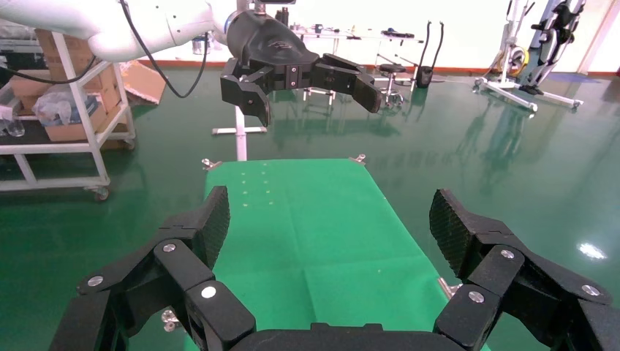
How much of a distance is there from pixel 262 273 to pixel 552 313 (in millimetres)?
753

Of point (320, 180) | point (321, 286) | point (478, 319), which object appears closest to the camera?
point (478, 319)

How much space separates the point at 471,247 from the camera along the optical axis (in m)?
0.113

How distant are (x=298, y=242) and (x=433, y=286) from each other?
0.358m

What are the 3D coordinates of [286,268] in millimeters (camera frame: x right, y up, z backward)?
(-63, -226, -805)

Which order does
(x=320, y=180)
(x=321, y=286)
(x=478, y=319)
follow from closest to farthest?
(x=478, y=319) < (x=321, y=286) < (x=320, y=180)

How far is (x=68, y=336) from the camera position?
0.069 meters

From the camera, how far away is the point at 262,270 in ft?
2.620

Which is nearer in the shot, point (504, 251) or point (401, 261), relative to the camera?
point (504, 251)

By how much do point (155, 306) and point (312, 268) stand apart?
2.412 ft

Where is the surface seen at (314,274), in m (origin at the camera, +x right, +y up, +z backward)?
(0.005, -0.236, -0.788)

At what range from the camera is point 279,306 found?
71.1 cm

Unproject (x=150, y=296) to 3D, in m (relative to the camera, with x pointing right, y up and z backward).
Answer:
(-0.048, -0.035, -0.094)

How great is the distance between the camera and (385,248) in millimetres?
865

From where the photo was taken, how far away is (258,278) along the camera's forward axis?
775 millimetres

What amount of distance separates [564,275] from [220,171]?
1.200 meters

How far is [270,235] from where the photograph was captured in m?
0.907

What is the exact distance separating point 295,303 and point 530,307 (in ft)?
2.236

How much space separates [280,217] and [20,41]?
1504mm

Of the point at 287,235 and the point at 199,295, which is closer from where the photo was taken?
the point at 199,295

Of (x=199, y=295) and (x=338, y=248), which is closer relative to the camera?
(x=199, y=295)

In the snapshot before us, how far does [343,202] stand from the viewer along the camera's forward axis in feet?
3.386

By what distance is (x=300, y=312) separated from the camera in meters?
0.699
